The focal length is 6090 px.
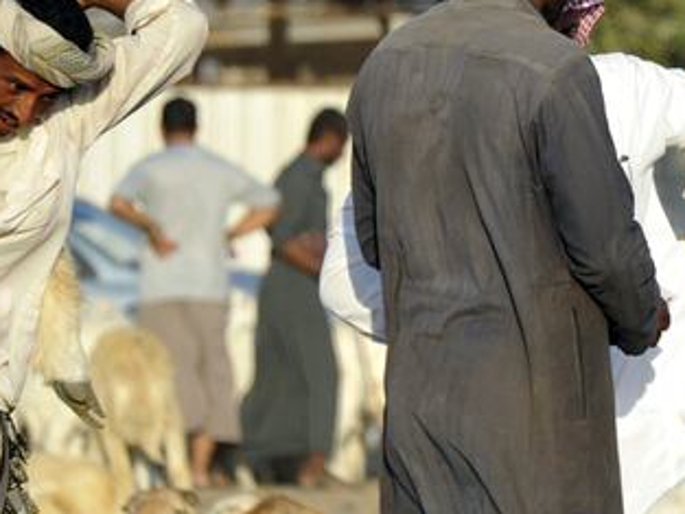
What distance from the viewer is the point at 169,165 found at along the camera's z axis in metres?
32.9

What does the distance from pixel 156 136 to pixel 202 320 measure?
14.6 meters

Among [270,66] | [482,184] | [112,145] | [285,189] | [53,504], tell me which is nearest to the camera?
[482,184]

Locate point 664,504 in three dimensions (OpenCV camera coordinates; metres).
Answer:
(0.60, 0.46, 11.34)

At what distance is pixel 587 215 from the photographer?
32.9ft

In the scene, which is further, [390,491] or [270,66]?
[270,66]

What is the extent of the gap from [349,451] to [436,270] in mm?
26624

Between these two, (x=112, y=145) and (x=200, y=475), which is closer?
(x=200, y=475)

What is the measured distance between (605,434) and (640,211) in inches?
74.4

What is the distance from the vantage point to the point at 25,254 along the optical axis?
37.9 feet

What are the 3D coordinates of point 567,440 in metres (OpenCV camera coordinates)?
(0.38, 0.31, 10.21)

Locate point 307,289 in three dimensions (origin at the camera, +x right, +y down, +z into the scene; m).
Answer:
(-0.20, 0.19, 35.35)

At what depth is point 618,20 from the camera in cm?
5293

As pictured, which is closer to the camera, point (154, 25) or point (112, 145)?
point (154, 25)

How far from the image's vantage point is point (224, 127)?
48.9 m

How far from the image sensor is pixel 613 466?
1039cm

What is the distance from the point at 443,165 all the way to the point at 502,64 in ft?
0.69

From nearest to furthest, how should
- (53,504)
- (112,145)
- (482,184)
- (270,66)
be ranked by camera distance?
(482,184) → (53,504) → (112,145) → (270,66)

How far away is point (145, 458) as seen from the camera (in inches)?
1316

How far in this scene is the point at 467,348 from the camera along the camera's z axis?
1021cm

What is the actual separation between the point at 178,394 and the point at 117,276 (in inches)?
224

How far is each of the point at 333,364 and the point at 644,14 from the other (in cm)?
1796

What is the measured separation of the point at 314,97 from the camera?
4926 cm
